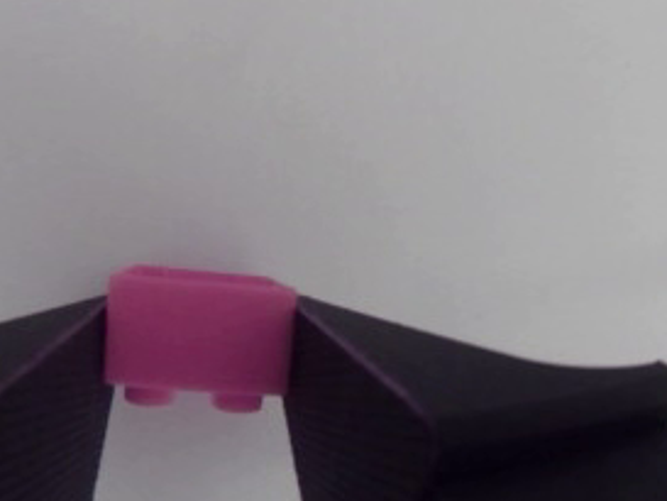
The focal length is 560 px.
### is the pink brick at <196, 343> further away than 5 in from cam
Nope.

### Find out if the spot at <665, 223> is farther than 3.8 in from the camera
Yep.

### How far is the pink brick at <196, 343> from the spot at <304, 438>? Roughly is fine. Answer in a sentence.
The spot at <304, 438> lies at a distance from the pink brick at <196, 343> of about 1 in.

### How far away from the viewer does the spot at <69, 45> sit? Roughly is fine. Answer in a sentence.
From where the picture was taken, the spot at <69, 45> is about 5 in away.

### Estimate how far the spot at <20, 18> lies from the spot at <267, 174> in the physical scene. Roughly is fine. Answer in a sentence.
The distance of the spot at <267, 174> from the spot at <20, 18> is about 3 in.

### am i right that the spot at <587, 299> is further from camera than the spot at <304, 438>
Yep.

